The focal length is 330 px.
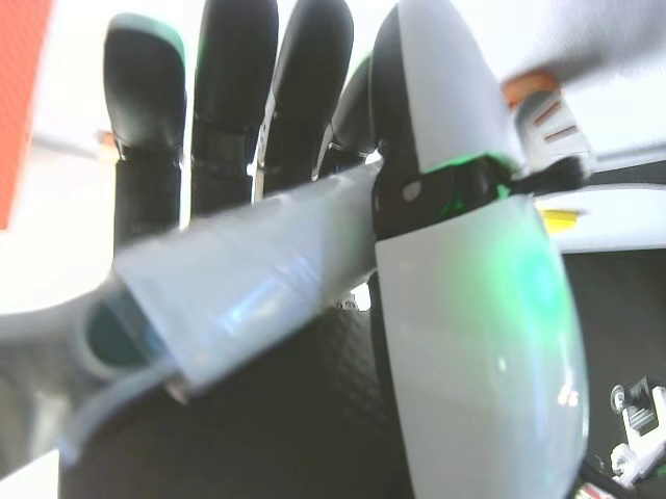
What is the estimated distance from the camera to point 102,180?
1.006ft
